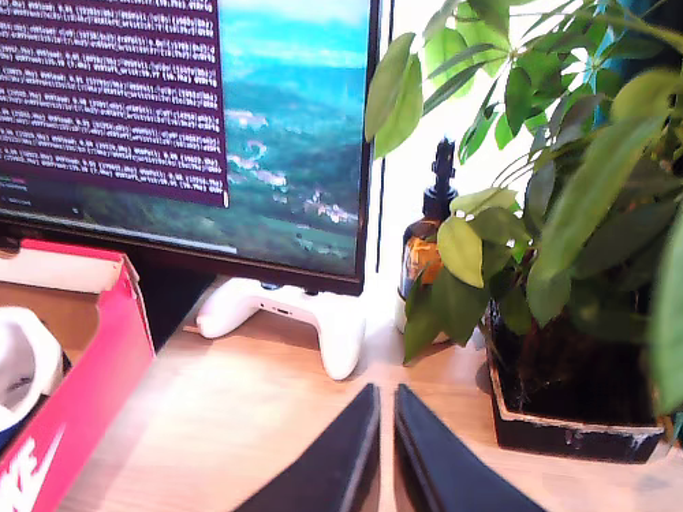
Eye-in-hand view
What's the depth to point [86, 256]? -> Point [86, 256] lies at roughly 0.483 metres from the camera.
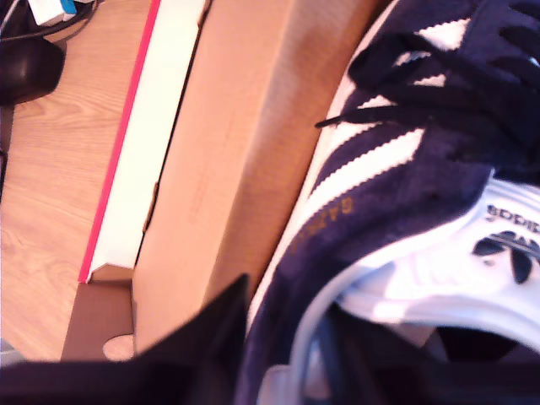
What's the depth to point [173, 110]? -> Point [173, 110] lies at roughly 0.331 metres from the camera.
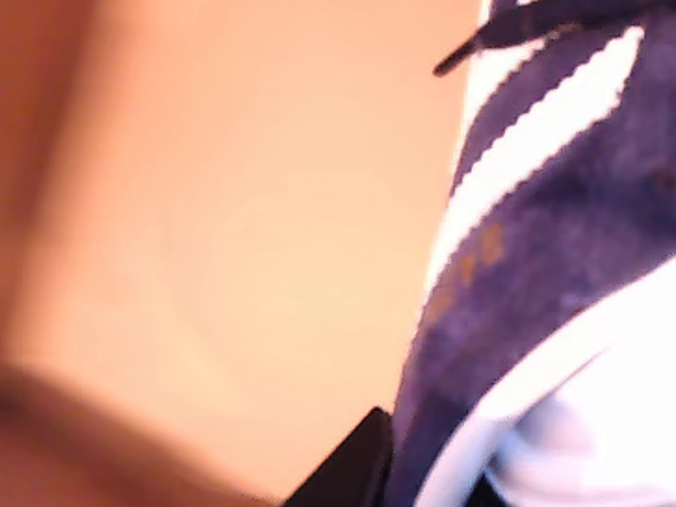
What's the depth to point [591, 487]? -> Point [591, 487] lies at roughly 0.078 metres from the camera.
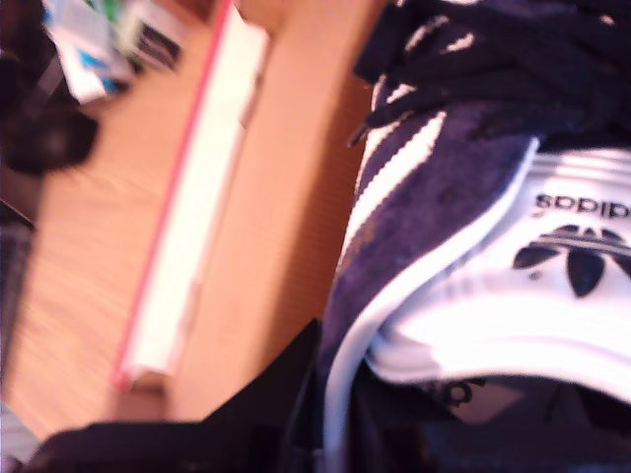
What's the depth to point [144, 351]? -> Point [144, 351] lies at roughly 0.387 metres from the camera.
